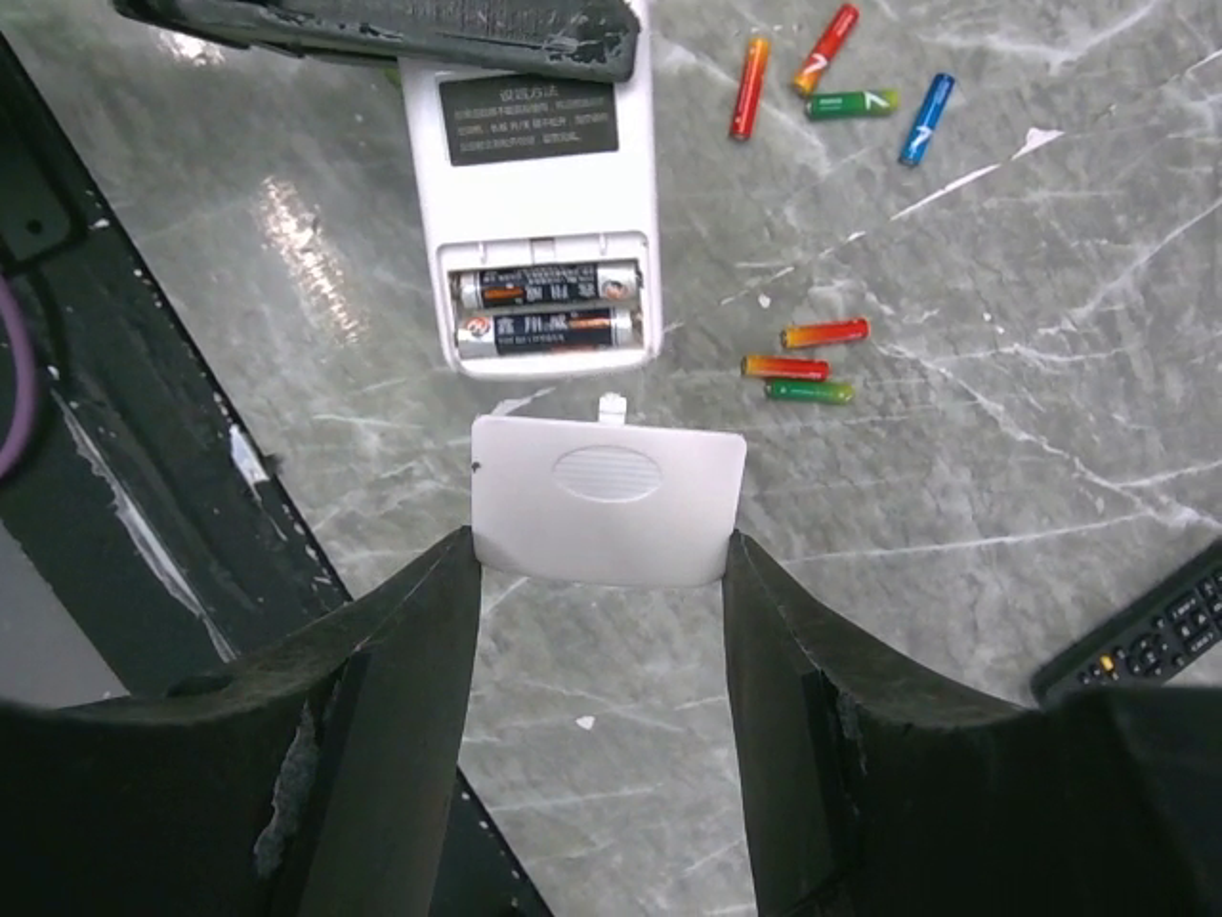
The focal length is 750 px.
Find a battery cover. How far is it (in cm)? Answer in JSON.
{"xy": [604, 505], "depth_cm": 13.7}
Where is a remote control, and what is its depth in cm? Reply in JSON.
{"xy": [1156, 639], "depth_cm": 42.1}
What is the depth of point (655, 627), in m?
0.407
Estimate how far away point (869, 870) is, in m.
0.060
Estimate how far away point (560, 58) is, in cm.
14.8
